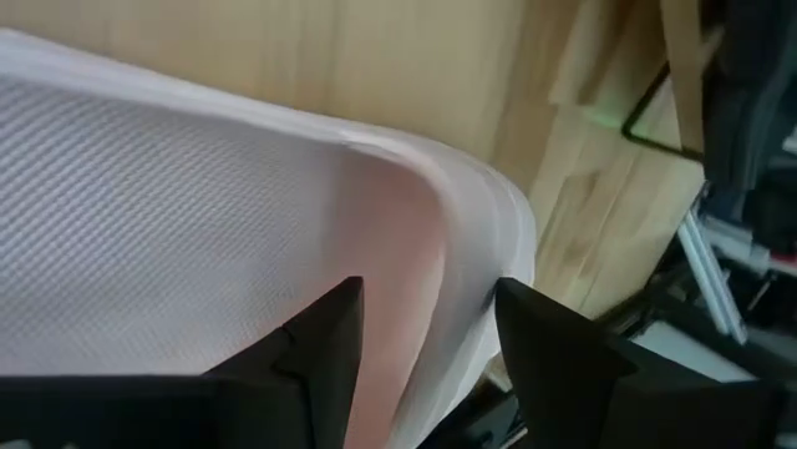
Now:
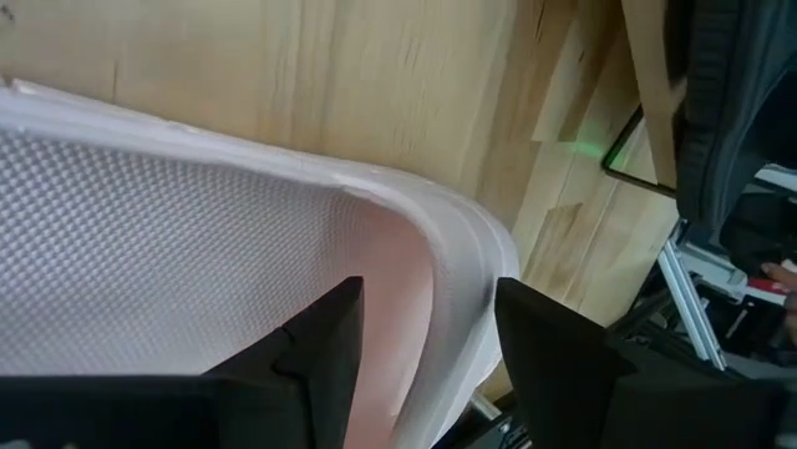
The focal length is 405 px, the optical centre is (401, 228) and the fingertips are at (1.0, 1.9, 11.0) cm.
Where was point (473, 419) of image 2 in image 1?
[487, 392]
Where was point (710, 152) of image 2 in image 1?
[743, 110]
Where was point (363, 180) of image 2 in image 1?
[372, 136]
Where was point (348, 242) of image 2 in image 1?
[356, 213]
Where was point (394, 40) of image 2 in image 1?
out of view
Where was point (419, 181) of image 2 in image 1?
[432, 143]
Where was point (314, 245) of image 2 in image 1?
[320, 217]
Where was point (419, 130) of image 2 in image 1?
[430, 88]
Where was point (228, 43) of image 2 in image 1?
out of view
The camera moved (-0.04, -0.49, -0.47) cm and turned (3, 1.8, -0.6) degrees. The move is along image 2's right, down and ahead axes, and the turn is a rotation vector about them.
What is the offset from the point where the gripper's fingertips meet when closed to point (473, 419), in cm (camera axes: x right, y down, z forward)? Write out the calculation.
Match in image 1: (487, 392)
Lens distortion: small
Without the rotation = (487, 392) rotated by (-3, -1.8, 0.6) degrees = (474, 417)
Disparity in y = 417 - 419 = -2 px, too small to triangulate
Depth ≈ 30.0 cm
Right of the camera ≈ 5.4 cm
Down from the camera ≈ 14.3 cm
From the fingertips = (right, down, depth) - fingertips = (5.4, 14.3, 30.0) - (1.0, 1.9, 11.0) = (4.4, 12.4, 19.0) cm
Would closing now pinch that exact spot? no
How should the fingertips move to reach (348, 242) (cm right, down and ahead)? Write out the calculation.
Match in image 1: (356, 213)
Lens distortion: small
Without the rotation = (356, 213) rotated by (-3, -1.8, 0.6) degrees = (343, 234)
Disparity in y = 234 - 242 = -8 px, too small to triangulate
Depth ≈ 13.0 cm
Right of the camera = (x - centre x) · depth / focal length = (348 - 401) · 13.0 / 405 = -1.7 cm
Down from the camera = (y - centre y) · depth / focal length = (242 - 228) · 13.0 / 405 = 0.4 cm
From the fingertips = (right, down, depth) - fingertips = (-1.7, 0.4, 13.0) - (1.0, 1.9, 11.0) = (-2.7, -1.5, 2.0) cm
Would closing now pinch that exact spot? no
